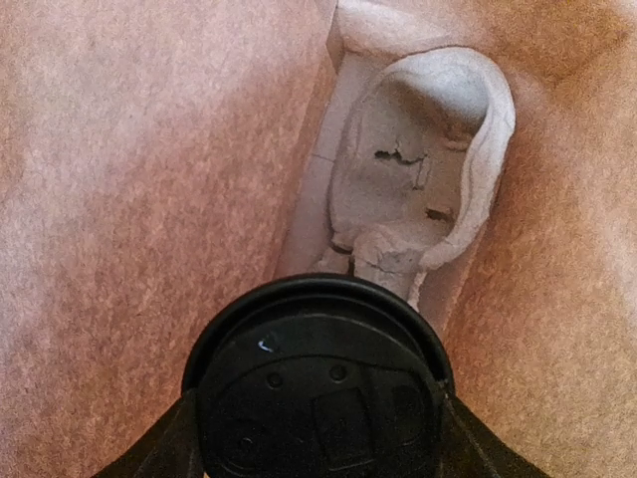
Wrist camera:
depth of the takeout coffee at 318,388
Give it in inches. Leave out the unit.
Answer: 3.0
Q: distance between the takeout coffee at 318,388 and pixel 262,449, in inches? Leave out the unit.
Answer: 0.9
Report the depth difference of pixel 438,300 with respect to pixel 384,452. Give it in inches. Leave out the unit.
Answer: 5.4
What is the true 3D distance from pixel 151,439 to pixel 391,320, in inches? Leave out the unit.
Answer: 2.6
How far does pixel 237,338 lie from the point of view of this shot, in inches? Leave out the unit.
Answer: 3.3
which one closer to camera, pixel 414,327 or pixel 151,439?
Answer: pixel 151,439
Distance of pixel 262,449 from camera < 1 inch? (yes/no)
Answer: no
What's the depth of pixel 391,320 in this frame, in inches? Leave out the unit.
Answer: 3.4
